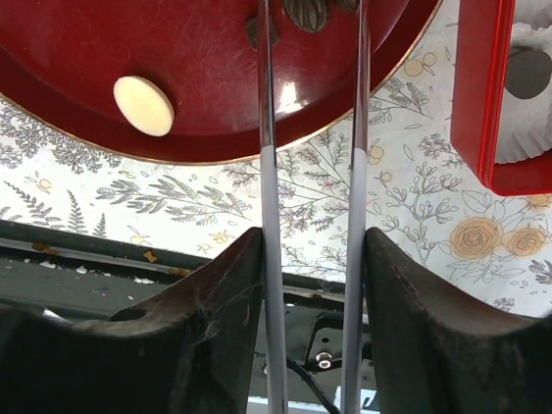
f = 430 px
### Suppose you stand behind the camera facing the same way. Which shoulder, left or right, is the plate at pixel (53, 25) farther from?
right

### From the camera's own point of view, is the plate at pixel (53, 25) toward its right or left?
left

